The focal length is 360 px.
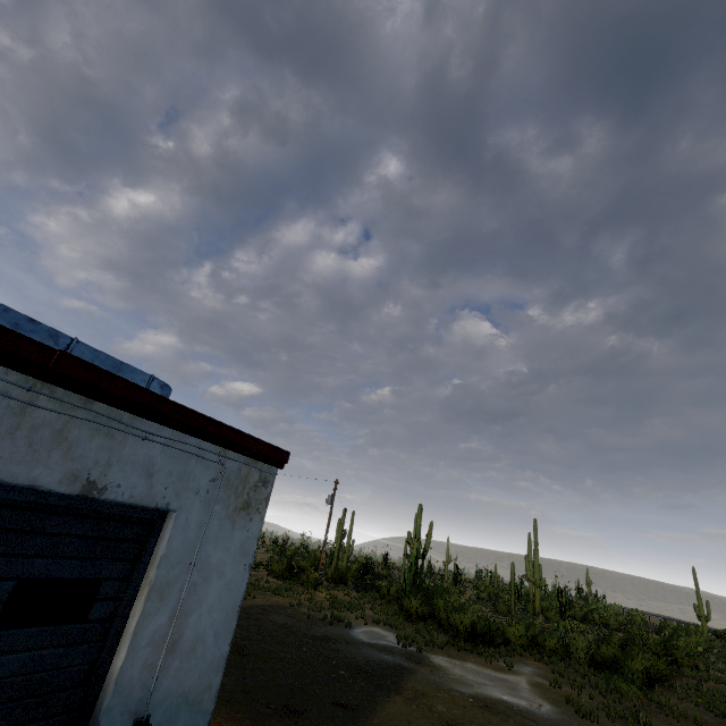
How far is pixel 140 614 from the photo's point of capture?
11.6ft

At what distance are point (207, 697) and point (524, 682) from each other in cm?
1610

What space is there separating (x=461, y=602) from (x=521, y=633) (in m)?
4.69

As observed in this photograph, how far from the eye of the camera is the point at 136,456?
3592mm

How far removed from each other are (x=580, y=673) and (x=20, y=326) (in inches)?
955

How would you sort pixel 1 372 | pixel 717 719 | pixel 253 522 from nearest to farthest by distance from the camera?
pixel 1 372
pixel 253 522
pixel 717 719

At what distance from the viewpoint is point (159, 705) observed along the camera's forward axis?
11.9ft

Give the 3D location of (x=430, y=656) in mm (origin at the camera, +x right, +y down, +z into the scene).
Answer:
(2899, 12597, 15594)

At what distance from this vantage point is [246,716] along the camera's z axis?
286 inches

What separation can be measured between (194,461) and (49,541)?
1350 millimetres

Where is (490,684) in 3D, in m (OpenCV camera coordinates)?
(4.67, 11.77, 13.29)

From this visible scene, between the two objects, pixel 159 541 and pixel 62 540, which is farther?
pixel 159 541

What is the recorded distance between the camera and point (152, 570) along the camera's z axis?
368cm

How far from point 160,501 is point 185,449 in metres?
0.57

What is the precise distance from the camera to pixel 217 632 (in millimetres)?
4250

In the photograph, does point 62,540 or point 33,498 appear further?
point 62,540

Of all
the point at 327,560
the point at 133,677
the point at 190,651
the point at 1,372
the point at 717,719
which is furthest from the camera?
the point at 327,560

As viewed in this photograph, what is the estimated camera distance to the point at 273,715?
7555mm

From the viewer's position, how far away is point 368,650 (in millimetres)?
14336

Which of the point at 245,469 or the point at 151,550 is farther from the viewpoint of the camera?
the point at 245,469

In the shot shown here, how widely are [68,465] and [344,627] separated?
18.8 meters

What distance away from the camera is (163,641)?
3.71 meters

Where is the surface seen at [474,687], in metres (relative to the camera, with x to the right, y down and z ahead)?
(3.84, 11.16, 12.46)
